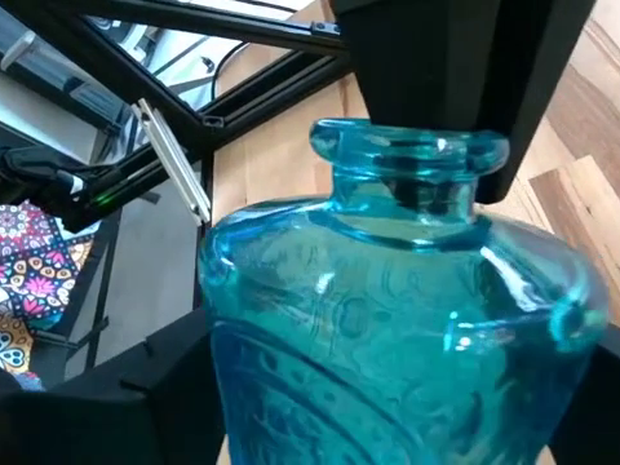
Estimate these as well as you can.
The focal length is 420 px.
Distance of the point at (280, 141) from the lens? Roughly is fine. 49 centimetres
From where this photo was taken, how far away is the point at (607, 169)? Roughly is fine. 27 centimetres
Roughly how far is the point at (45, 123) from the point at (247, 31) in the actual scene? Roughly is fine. 254 centimetres
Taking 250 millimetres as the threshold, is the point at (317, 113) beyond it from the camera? Yes
